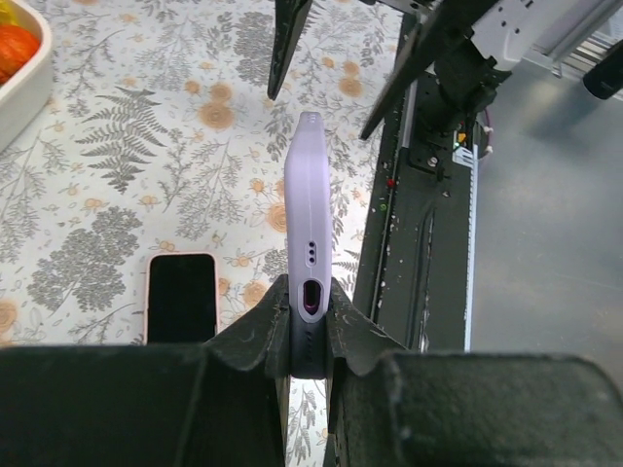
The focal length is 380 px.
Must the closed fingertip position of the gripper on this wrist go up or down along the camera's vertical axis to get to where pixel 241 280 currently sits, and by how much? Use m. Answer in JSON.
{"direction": "down", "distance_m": 0.031}

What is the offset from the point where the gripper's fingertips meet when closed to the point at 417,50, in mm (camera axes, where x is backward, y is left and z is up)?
(-48, -56, 117)

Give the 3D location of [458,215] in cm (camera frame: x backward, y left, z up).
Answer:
(-55.2, -21.2, 3.1)

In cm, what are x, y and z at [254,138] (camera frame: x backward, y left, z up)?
(-51.7, 7.9, 13.4)

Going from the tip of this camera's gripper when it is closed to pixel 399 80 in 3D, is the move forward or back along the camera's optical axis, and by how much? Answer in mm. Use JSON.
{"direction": "forward", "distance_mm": 61}

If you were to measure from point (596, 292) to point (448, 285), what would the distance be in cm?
25.5

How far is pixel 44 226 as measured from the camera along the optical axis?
0.41 metres

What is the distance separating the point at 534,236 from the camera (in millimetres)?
575

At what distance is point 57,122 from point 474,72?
51.7cm

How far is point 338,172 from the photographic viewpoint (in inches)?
20.89

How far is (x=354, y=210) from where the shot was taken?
0.52m

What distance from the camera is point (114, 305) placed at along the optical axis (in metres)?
0.39

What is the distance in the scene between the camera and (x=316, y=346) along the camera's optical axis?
110 mm

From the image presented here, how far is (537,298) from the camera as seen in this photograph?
533mm

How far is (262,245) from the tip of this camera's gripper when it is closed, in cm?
31.8

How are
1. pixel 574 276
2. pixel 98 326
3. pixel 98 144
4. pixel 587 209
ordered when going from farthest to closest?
pixel 587 209, pixel 574 276, pixel 98 144, pixel 98 326

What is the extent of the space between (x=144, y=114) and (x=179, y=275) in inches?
8.94

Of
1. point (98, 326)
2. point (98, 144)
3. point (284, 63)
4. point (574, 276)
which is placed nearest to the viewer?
point (284, 63)

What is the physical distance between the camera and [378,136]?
1.886 feet

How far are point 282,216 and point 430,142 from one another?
0.884 ft

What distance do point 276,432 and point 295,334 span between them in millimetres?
35

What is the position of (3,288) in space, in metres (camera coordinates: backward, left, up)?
(-0.374, 0.309, -0.051)

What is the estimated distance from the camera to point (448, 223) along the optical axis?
1.780 feet

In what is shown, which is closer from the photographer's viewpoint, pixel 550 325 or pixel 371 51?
pixel 550 325

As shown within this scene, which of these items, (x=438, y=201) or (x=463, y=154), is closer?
(x=438, y=201)

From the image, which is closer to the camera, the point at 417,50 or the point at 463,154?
the point at 417,50

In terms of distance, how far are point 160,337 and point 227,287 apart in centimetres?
8.7
